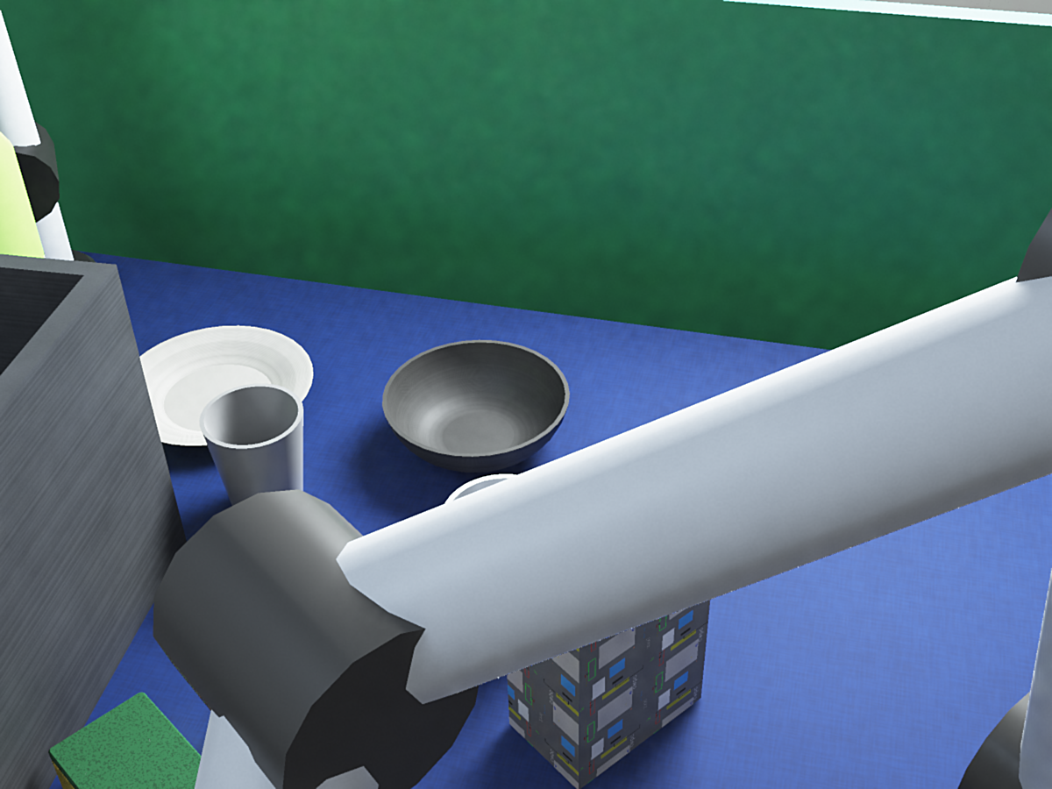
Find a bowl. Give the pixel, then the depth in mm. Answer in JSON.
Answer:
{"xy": [476, 404], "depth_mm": 981}

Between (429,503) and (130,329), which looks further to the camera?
(429,503)

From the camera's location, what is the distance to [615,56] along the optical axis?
3.366 ft

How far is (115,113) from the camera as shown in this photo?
1.18 metres

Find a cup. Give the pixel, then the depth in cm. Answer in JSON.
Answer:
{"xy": [254, 425], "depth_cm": 89.8}

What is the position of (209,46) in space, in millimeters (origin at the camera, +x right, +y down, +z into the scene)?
(-268, -295, 1115)

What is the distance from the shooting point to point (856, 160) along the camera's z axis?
102.7 centimetres

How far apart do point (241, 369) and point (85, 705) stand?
33.0 cm

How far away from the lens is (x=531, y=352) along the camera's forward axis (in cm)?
96.8

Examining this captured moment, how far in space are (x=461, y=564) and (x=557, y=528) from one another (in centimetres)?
2.9

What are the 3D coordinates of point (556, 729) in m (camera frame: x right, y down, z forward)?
(0.016, 0.181, 0.709)

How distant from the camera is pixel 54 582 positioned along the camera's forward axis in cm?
71.2

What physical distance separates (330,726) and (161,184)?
95.3 centimetres

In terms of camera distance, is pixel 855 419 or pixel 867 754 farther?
pixel 867 754

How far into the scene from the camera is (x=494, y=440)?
3.112 feet

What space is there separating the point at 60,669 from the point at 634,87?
60.8cm

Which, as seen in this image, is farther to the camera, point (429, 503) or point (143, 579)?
point (429, 503)

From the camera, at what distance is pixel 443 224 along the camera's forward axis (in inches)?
45.86

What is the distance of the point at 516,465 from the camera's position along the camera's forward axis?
933 mm
